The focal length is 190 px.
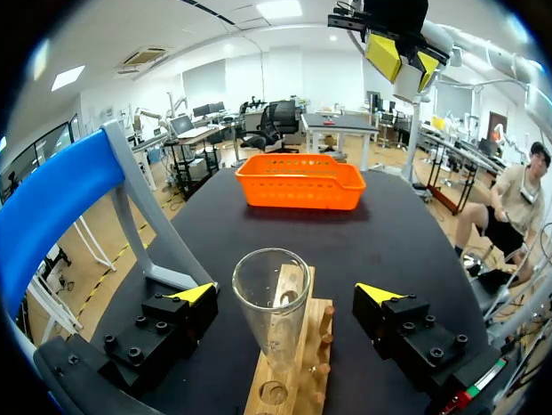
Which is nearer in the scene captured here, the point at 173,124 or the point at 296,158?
the point at 296,158

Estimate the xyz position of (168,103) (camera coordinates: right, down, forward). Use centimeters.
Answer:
(-333.3, -323.1, 449.4)

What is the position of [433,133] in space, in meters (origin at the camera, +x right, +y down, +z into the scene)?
(3.548, -1.772, 2.938)

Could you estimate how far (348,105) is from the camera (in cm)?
421.2

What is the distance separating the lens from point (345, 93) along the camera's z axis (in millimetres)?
4041

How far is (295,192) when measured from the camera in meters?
0.41

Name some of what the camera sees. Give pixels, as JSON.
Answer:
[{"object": "test tube", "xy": [273, 309]}]

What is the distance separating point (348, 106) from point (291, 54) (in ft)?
6.74

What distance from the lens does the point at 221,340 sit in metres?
0.20

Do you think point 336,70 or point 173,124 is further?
point 336,70

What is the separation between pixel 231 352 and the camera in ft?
0.60

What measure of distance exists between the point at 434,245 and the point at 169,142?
7.321ft

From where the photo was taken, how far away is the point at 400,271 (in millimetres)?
260

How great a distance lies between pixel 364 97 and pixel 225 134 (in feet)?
12.38

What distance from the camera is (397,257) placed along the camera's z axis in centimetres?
28.5

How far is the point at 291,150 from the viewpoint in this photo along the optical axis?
10.276 feet

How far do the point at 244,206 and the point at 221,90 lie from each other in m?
5.67

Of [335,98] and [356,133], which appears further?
[335,98]
